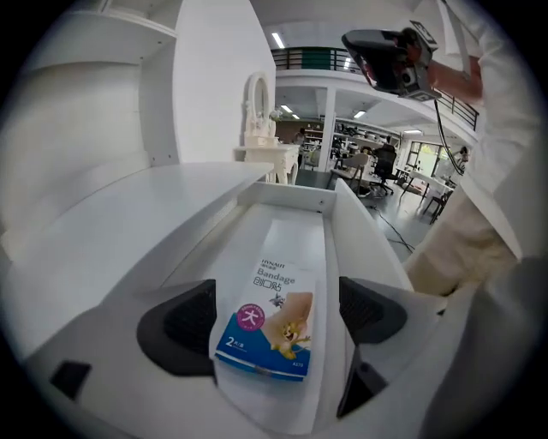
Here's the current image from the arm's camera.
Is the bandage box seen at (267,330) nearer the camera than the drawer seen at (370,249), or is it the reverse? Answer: The bandage box.
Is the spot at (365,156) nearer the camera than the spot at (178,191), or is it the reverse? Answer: The spot at (178,191).
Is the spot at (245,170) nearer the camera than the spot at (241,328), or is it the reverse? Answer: The spot at (241,328).
